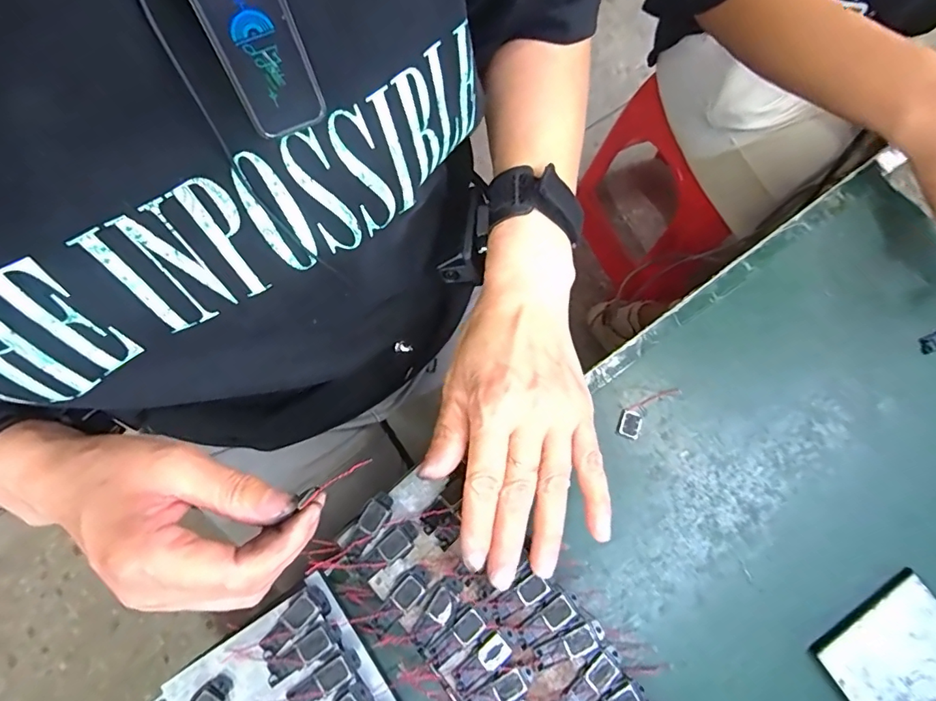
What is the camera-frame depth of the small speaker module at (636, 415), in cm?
32.1
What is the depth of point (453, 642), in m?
0.262
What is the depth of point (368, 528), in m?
0.279
